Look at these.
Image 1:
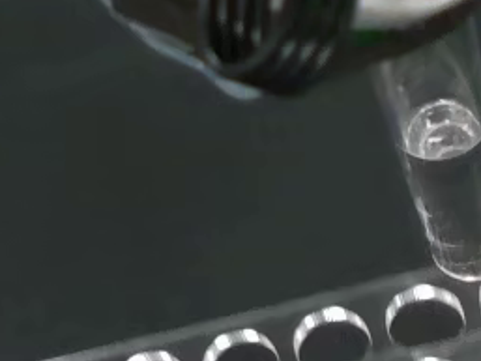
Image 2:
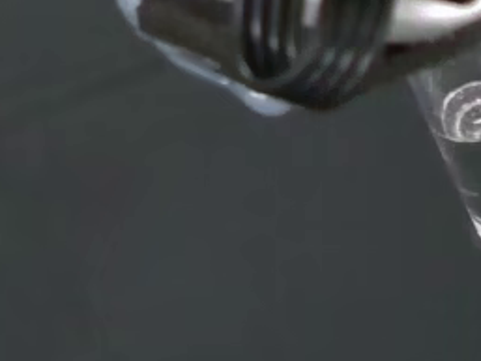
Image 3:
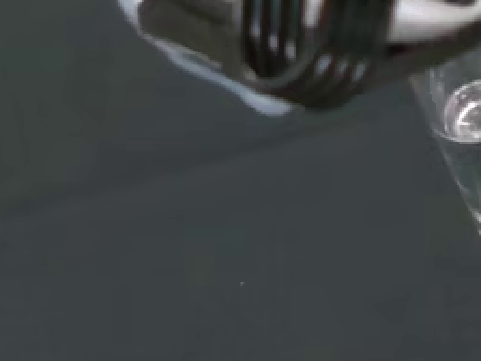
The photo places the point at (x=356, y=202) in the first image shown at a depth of 41.1 cm.
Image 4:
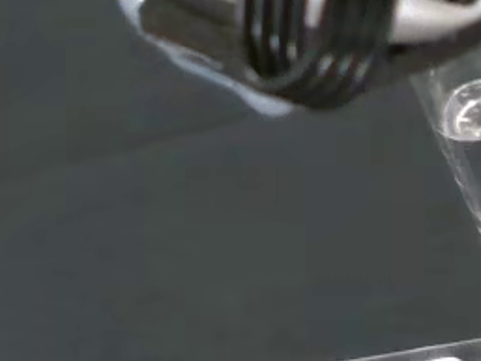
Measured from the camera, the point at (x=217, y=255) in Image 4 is 50.8 cm away.
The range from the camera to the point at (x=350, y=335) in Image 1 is 36.1 cm.
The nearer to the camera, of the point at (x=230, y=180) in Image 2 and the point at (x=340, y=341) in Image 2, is the point at (x=340, y=341) in Image 2.
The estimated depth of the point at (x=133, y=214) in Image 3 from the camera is 56.7 cm.
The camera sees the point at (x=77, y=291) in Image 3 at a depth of 54.3 cm.
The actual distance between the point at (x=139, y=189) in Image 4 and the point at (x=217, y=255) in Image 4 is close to 6.3 cm.
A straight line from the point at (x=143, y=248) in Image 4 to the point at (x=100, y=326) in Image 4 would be 4.5 cm long.
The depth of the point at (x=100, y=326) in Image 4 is 49.6 cm.
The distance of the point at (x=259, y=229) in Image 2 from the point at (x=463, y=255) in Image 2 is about 8.6 cm.
